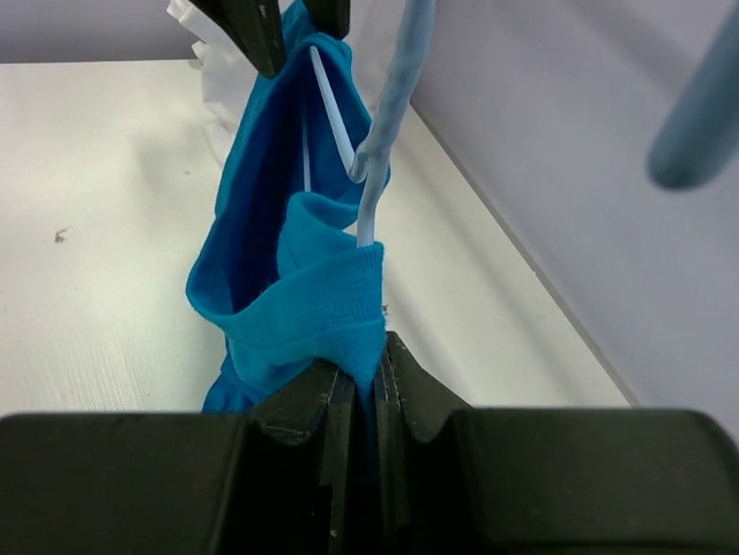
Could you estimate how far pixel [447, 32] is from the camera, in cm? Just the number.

74.2

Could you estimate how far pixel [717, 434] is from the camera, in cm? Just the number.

3.2

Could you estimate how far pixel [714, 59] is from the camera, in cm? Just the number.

46.2

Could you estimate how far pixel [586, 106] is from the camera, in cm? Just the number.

58.4

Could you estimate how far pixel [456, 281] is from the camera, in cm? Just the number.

61.3

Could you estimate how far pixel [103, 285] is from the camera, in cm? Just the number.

45.9

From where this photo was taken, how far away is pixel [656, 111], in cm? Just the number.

51.7

